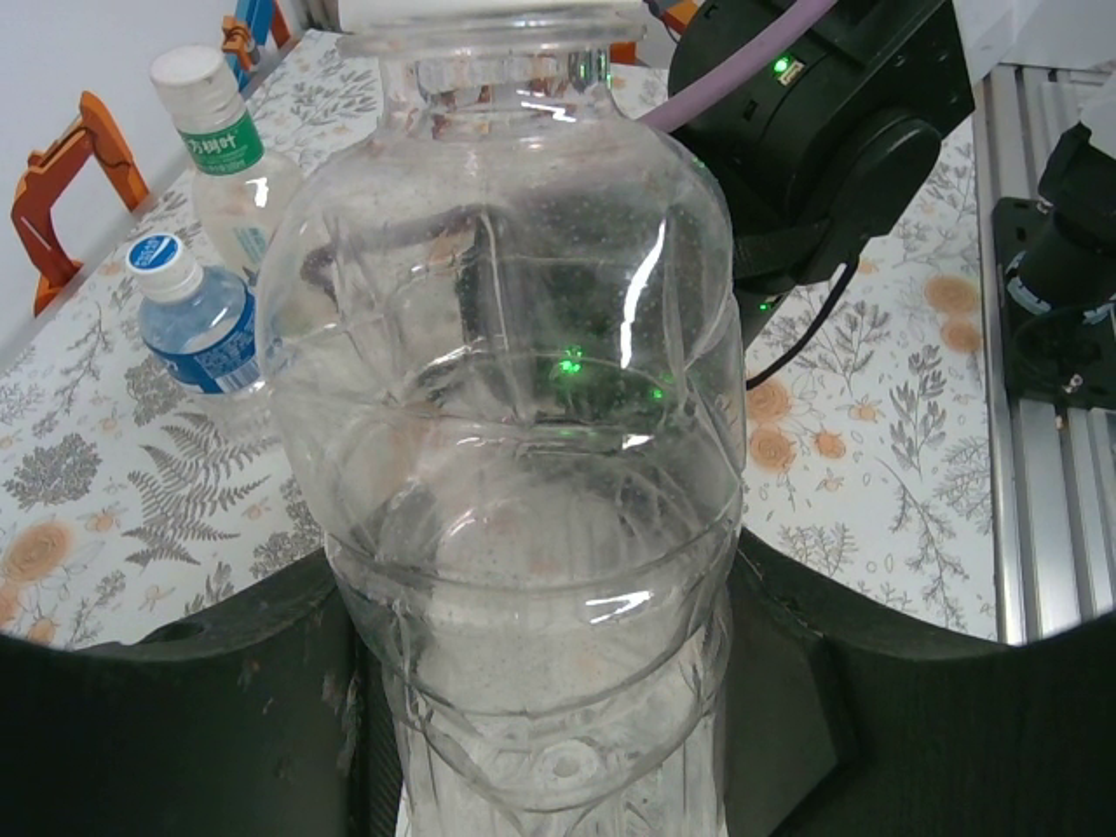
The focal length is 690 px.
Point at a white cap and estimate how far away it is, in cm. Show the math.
Position in the image: (168, 274)
Edge pixels: (143, 237), (183, 297)
Span in the image = sqrt((183 - 143)^2 + (297 - 237)^2) = 72 px
Actual span: about 3.5 cm
Depth = focal length * actual span / span in the image = 690 * 3.5 / 72 = 33.5 cm
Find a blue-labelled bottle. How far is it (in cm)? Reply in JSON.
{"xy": [199, 306], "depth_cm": 36.8}
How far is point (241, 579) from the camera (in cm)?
41.8
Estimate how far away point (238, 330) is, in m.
0.385
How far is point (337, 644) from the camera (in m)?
0.087
